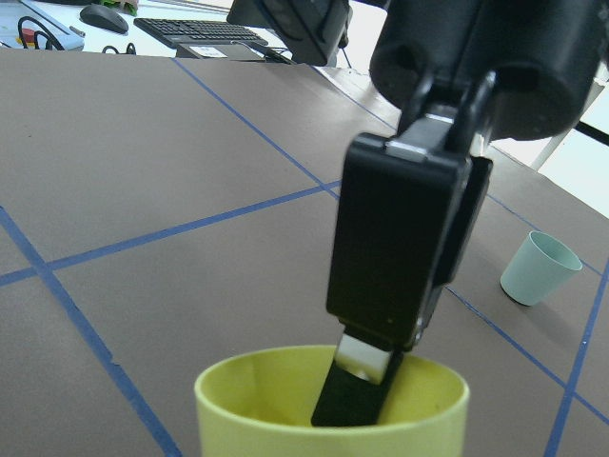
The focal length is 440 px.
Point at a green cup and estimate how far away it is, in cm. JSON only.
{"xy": [542, 264], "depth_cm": 57.2}
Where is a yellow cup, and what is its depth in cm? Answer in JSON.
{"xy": [257, 397], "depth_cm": 15.8}
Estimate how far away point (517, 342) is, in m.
0.54
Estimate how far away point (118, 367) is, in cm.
31.9
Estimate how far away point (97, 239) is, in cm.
40.4
